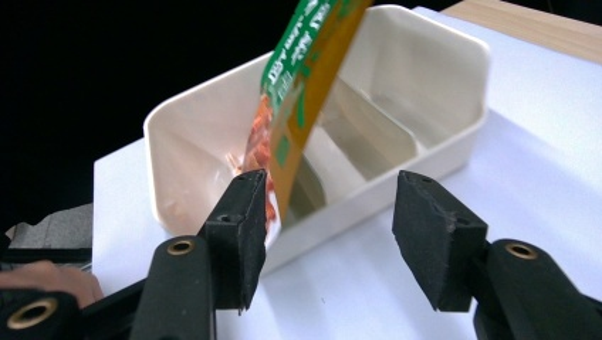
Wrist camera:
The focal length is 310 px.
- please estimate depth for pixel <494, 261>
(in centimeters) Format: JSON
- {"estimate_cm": 6.4}
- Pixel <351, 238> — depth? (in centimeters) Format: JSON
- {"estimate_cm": 23.5}
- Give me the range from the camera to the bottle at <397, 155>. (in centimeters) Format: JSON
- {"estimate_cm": null}
